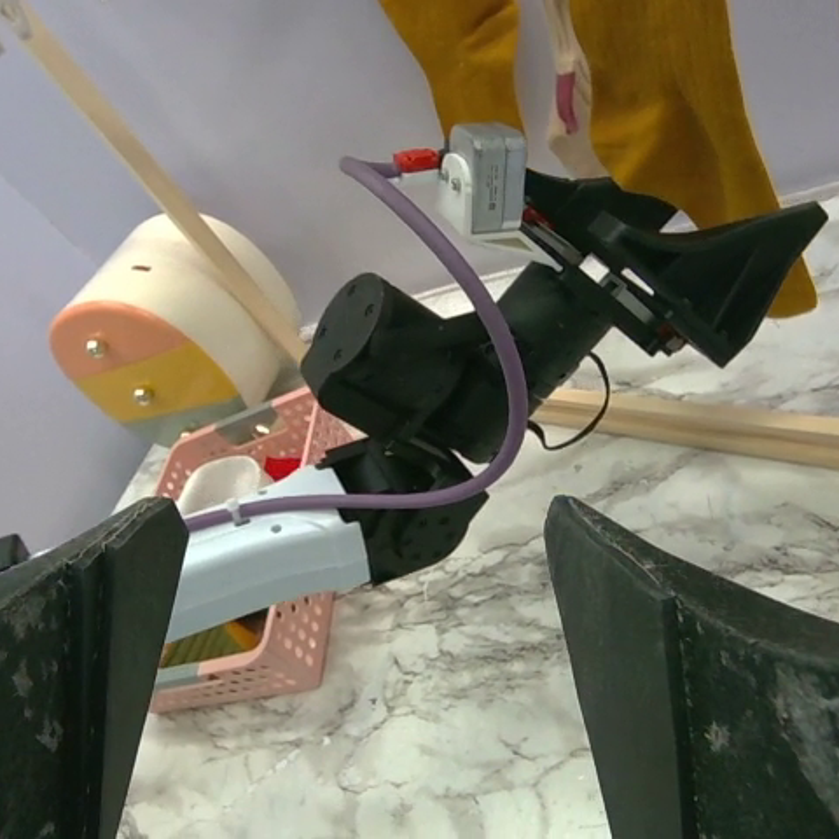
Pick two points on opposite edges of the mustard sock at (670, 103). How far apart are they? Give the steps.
Physical size ≈ 7.8 cm
Edges: (590, 125), (739, 86)
Size in the image = sqrt((739 - 590)^2 + (125 - 86)^2) = 154 px
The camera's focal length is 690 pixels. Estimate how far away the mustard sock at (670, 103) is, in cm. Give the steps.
Depth = focal length * physical size / size in the image = 690 * 7.8 / 154 = 34.9 cm
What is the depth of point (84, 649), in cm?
10.2
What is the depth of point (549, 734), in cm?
43.5
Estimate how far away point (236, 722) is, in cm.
57.6
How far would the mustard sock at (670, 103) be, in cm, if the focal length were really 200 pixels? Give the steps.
Depth = focal length * physical size / size in the image = 200 * 7.8 / 154 = 10.1 cm
